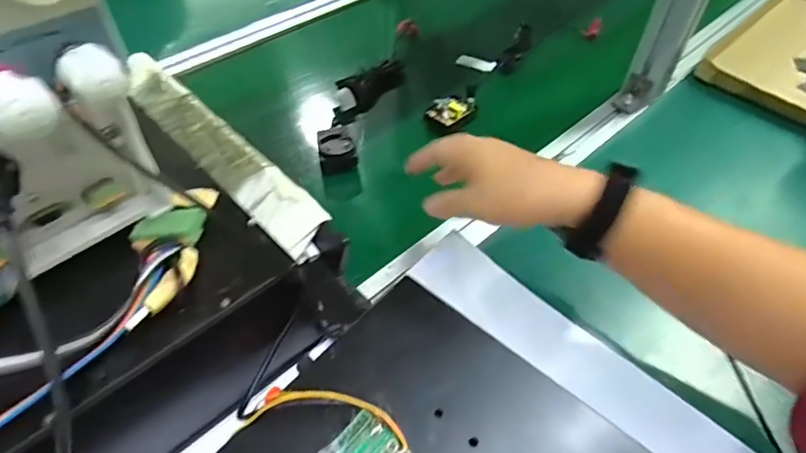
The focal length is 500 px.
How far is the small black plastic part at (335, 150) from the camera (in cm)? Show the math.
Opposite edges: (337, 125), (337, 173)
Actual size ≈ 5.2 cm
Apparent size = 173 − 125 = 48 px
Depth = focal length × actual size ÷ apparent size = 500 × 5.2 ÷ 48 = 54.2 cm
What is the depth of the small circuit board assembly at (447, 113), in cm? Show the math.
Opposite edges: (424, 114), (476, 106)
Actual size ≈ 6.0 cm
Apparent size = √((476 − 424)² + (114 − 106)²) = 53 px
Depth = focal length × actual size ÷ apparent size = 500 × 6.0 ÷ 53 = 56.6 cm
